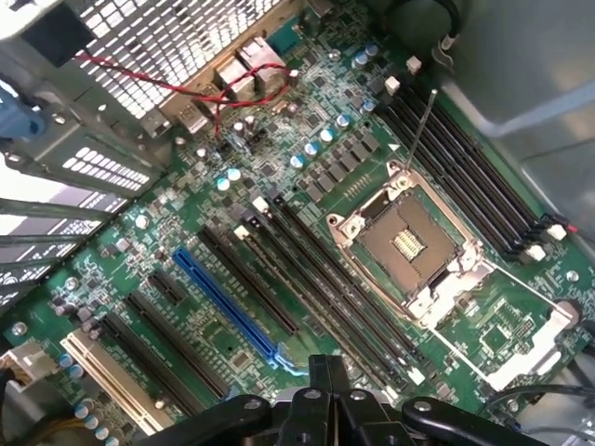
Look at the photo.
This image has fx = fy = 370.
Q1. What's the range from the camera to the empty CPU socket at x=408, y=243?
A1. 9.8 inches

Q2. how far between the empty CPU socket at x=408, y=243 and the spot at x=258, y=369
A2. 5.2 inches

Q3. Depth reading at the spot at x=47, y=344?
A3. 9.0 inches

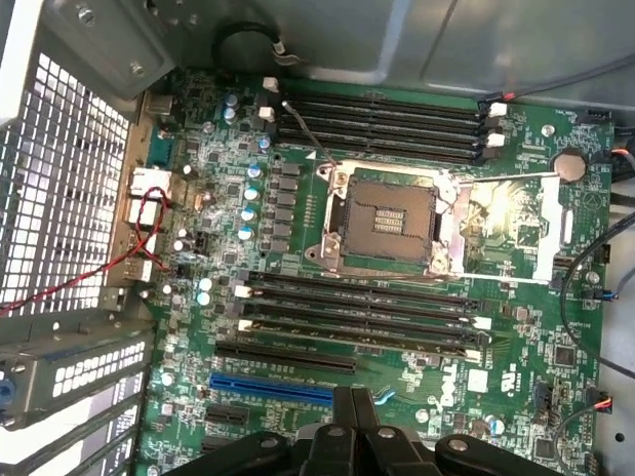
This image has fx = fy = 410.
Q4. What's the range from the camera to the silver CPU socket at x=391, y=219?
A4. 10.5 inches

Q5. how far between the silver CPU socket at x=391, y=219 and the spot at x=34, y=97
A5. 7.9 inches

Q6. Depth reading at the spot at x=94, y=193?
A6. 8.5 inches

